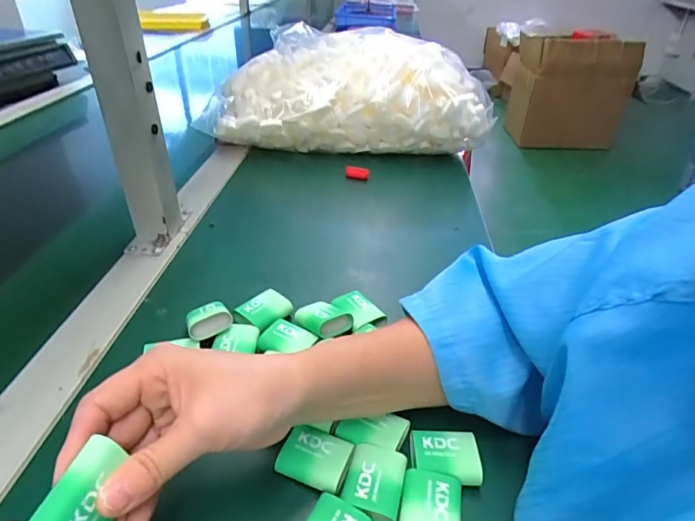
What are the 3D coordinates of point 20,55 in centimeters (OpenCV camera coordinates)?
(-62.1, -38.8, 86.6)

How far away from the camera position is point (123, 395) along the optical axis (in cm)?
22.8

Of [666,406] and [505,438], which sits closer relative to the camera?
[666,406]

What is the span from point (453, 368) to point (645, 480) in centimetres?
11.3

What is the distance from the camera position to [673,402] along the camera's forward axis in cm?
20.9

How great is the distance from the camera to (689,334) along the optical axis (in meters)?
0.201

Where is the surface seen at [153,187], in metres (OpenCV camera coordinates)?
(-0.201, -0.075, 0.473)

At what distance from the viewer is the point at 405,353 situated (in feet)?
0.954

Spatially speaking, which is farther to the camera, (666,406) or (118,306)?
(118,306)

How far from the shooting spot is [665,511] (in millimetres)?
210

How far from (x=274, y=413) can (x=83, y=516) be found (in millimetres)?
92

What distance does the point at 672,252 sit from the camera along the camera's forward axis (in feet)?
0.699

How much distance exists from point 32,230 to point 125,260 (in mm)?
472

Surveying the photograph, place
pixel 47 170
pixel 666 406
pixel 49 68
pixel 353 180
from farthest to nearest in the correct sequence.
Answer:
pixel 49 68 > pixel 47 170 > pixel 353 180 > pixel 666 406

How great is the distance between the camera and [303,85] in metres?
0.681

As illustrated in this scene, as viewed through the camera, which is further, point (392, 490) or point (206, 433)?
point (392, 490)

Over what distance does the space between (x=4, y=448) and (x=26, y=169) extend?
2.013 ft

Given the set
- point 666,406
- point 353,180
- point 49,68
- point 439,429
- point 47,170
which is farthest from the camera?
point 49,68

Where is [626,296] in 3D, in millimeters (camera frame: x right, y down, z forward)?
(136, 17, 222)

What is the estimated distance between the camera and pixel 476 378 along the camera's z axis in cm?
29.5

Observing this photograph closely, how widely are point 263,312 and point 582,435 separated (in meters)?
0.258

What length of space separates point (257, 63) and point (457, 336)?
0.604 metres

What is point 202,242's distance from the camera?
51.3 centimetres
